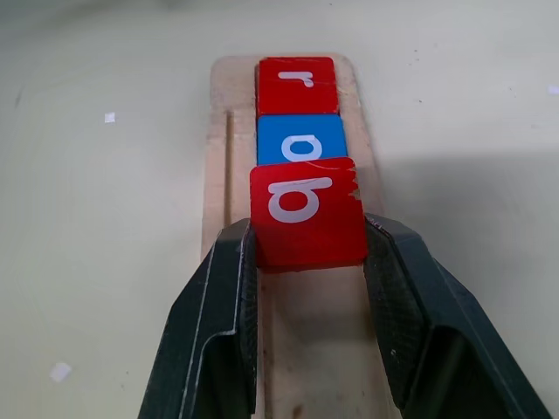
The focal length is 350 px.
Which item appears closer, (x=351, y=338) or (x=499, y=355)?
(x=499, y=355)

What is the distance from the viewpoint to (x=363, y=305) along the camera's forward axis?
0.102m

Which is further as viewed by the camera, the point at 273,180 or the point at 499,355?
the point at 273,180

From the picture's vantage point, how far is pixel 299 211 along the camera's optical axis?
0.316 feet

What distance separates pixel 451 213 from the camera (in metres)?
0.118

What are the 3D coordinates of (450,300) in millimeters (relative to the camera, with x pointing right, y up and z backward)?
(32, -17, -62)

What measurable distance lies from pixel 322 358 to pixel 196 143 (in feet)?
0.289

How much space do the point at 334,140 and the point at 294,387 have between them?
0.081 meters

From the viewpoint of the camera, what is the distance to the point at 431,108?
0.139 metres

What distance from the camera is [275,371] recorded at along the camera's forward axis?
0.092m

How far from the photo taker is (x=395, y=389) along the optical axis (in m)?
0.071

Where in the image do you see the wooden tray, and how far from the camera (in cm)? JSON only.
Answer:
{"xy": [229, 158], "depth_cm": 12.7}

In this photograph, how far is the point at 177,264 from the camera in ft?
0.363

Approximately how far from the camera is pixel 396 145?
0.131m

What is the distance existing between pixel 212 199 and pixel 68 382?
0.068m

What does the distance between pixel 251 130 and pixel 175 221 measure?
44 mm

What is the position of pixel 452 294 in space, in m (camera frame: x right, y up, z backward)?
(0.032, -0.016, -0.063)
